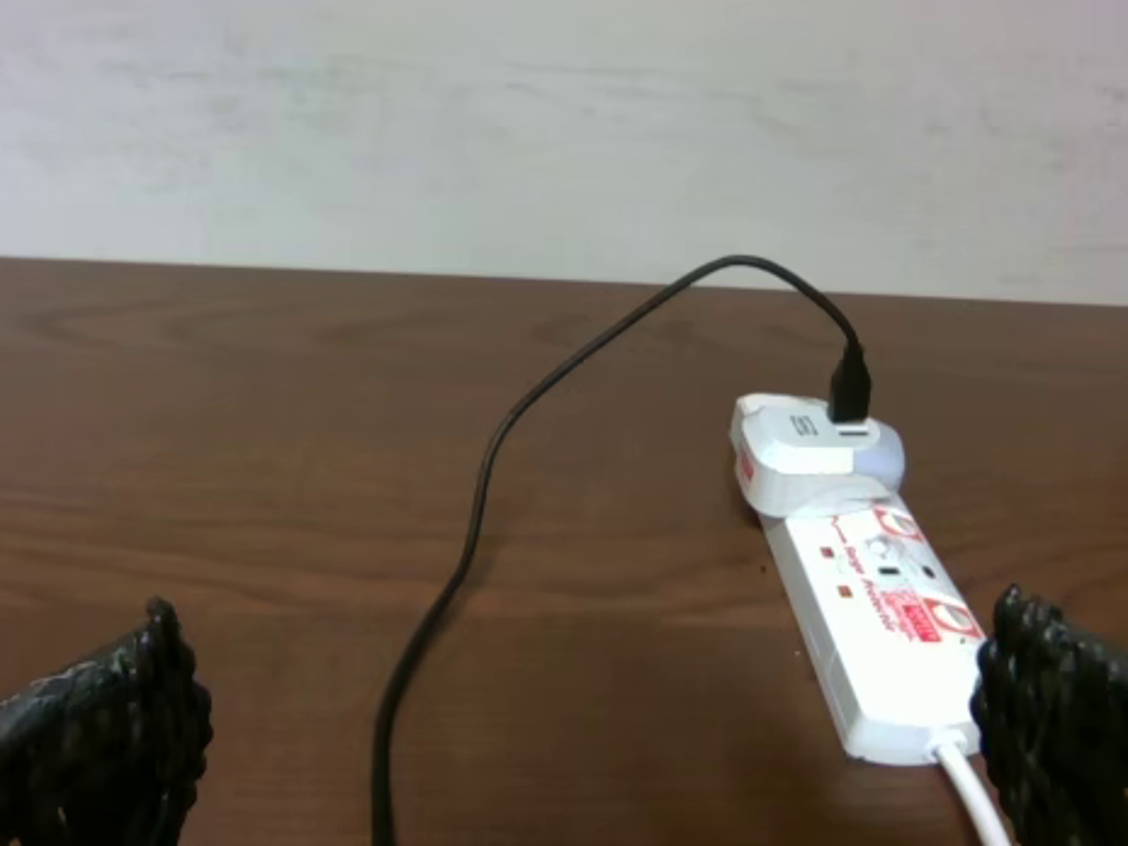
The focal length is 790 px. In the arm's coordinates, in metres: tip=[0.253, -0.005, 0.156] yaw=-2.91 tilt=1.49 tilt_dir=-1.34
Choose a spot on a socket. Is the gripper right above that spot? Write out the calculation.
Socket: at (876, 589)
Spot straight below the gripper: below the image
Offset right in the image ≈ 0.117 m
Offset up in the image ≈ 0.162 m
Image right, in the arm's axes = (cos(yaw), sin(yaw)) = (cos(-2.91), sin(-2.91)) = (-0.973, -0.230)
Image up, in the arm's axes = (-sin(yaw), cos(yaw)) = (0.230, -0.973)
Move = offset right × image right + offset up × image up = 0.117 × (-0.973, -0.230) + 0.162 × (0.230, -0.973) = (-0.077, -0.185) m
Goal = tip + move = (0.253, -0.005) + (-0.077, -0.185) = (0.176, -0.190) m
Distance to move = √((-0.077)² + (-0.185)²) = 0.200 m
Lined up (within 0.02 m)? 0.200 ≥ 0.02, so no
